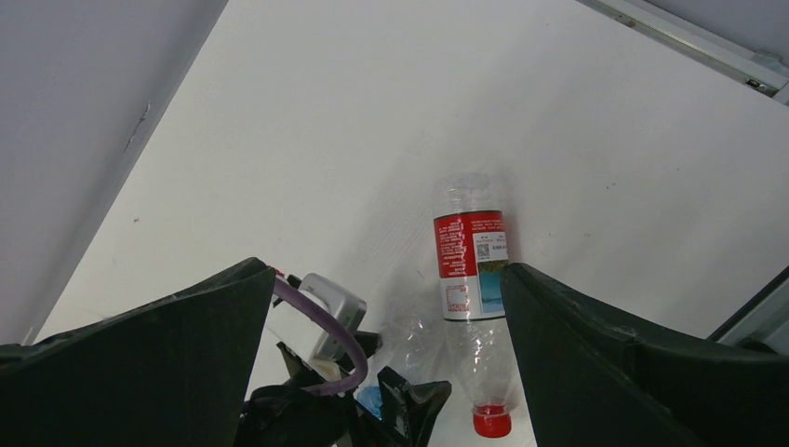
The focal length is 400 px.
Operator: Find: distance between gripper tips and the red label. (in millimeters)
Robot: 199 millimetres
